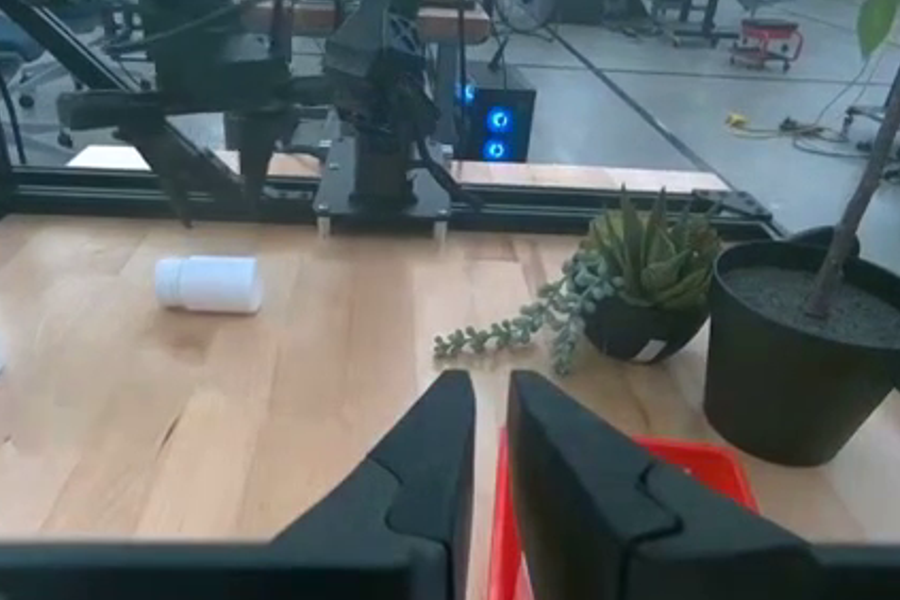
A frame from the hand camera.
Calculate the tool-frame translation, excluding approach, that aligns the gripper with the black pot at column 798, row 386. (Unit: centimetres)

Right by 18.9cm / down by 11.7cm

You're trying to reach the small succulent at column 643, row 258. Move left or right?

Right

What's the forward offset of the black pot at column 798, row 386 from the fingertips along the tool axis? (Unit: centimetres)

23.5cm

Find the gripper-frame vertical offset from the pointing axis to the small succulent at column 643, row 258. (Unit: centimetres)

Down by 7.3cm

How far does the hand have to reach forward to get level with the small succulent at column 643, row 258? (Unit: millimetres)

323mm

